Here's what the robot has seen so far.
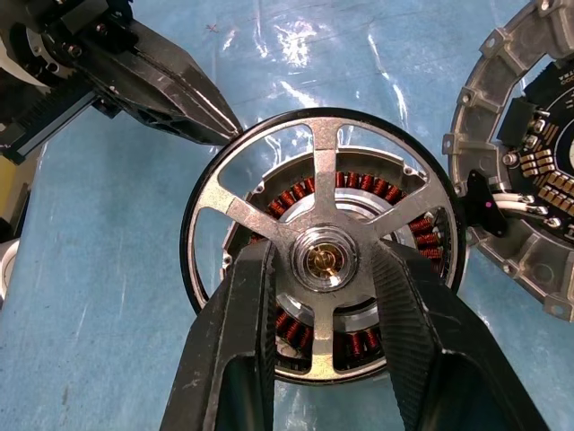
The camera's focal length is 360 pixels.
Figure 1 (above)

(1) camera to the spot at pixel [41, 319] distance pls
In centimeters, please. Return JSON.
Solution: {"result_cm": 18.8}
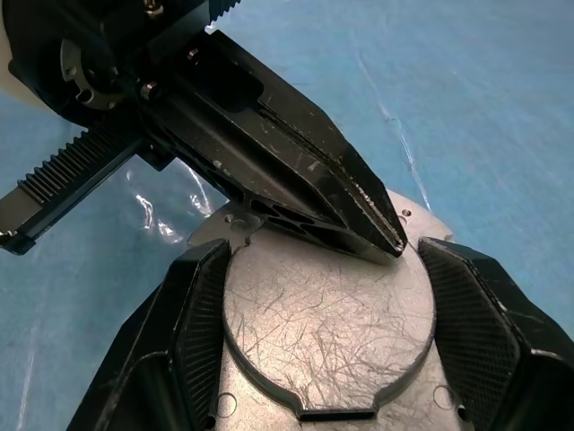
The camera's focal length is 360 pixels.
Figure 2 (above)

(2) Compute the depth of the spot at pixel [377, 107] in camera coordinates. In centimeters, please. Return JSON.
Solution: {"result_cm": 20.1}
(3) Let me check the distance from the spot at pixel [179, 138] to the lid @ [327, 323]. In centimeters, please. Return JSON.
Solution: {"result_cm": 5.4}
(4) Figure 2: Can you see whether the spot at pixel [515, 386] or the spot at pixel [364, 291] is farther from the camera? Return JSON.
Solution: {"result": "spot at pixel [364, 291]"}
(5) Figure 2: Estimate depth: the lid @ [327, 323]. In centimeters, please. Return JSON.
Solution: {"result_cm": 8.1}
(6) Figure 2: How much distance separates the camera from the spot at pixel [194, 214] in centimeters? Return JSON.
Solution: {"result_cm": 15.0}
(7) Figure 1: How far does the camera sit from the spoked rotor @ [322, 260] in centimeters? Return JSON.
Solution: {"result_cm": 10.0}
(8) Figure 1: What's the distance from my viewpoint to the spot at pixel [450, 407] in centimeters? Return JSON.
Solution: {"result_cm": 6.2}
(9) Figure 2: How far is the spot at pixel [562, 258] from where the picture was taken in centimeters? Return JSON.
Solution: {"result_cm": 14.6}
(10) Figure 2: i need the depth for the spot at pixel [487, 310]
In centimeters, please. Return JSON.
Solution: {"result_cm": 6.8}
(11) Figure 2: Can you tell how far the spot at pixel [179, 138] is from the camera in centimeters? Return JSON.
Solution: {"result_cm": 8.0}
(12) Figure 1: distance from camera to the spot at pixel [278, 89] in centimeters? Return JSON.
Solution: {"result_cm": 21.9}
